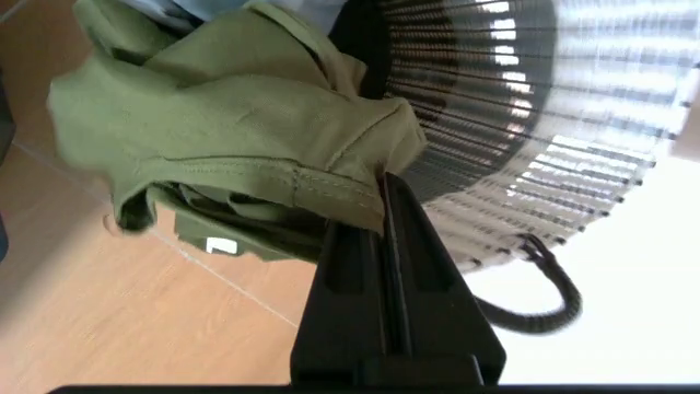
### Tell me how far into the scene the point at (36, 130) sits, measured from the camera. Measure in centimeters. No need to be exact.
48 centimeters.

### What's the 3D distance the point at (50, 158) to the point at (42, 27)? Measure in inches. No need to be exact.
7 inches.

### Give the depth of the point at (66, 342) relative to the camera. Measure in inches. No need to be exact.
24 inches.

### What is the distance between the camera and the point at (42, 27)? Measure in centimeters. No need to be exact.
44 centimeters.

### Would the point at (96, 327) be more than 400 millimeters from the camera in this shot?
Yes.

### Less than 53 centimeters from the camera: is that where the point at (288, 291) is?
No.

